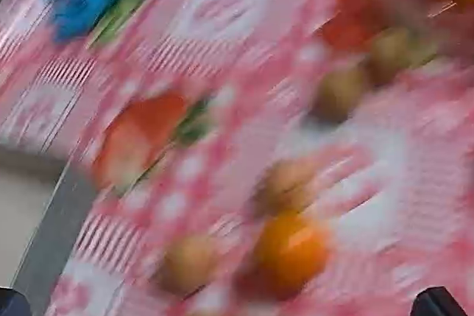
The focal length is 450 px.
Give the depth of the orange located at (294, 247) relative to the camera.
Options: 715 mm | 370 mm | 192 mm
192 mm
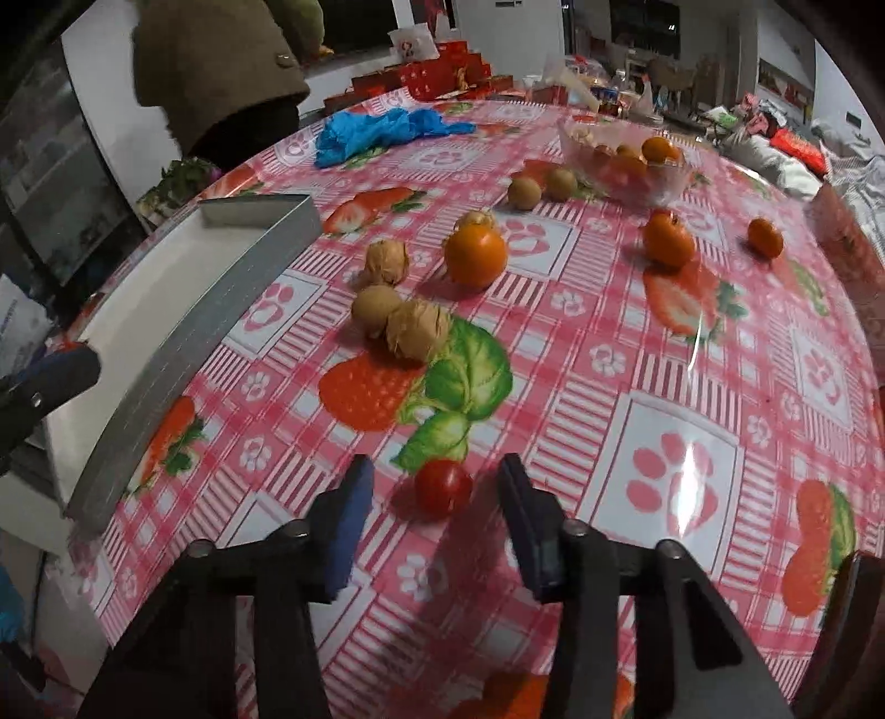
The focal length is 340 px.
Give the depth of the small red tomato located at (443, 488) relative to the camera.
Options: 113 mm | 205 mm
113 mm
